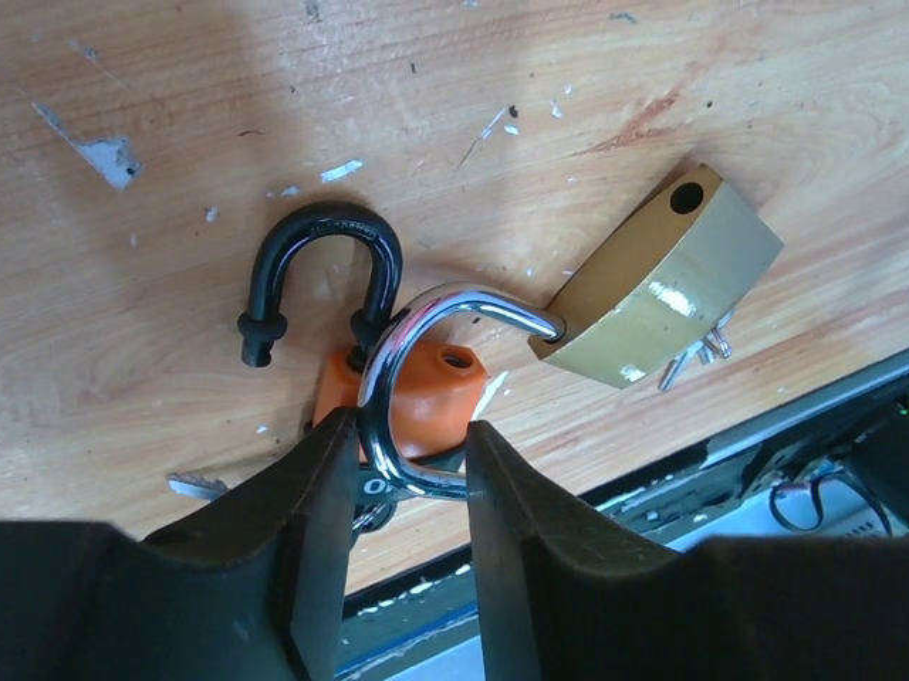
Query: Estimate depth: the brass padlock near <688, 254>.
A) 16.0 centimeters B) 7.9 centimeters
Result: A
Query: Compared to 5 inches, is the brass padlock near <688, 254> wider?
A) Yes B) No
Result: B
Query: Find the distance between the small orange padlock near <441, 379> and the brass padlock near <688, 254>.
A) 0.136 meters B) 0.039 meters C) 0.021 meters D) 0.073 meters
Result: D
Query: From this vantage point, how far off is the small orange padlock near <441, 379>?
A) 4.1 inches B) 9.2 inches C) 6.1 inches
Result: C
